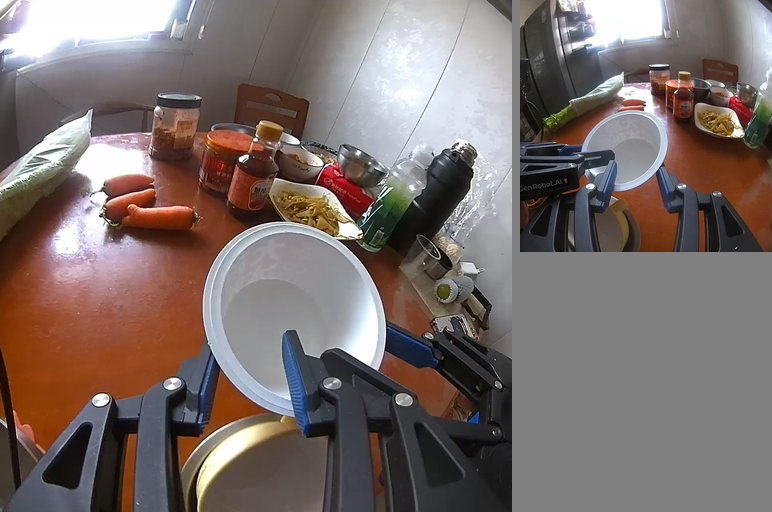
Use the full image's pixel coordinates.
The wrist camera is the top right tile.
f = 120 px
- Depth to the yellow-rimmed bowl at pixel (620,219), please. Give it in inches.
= 4.4
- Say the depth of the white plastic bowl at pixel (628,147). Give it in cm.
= 17.4
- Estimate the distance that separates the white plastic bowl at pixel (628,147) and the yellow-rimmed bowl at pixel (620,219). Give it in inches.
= 4.1
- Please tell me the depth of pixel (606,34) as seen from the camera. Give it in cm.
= 106.9
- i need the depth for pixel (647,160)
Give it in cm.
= 15.4
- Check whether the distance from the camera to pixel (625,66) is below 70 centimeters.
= no
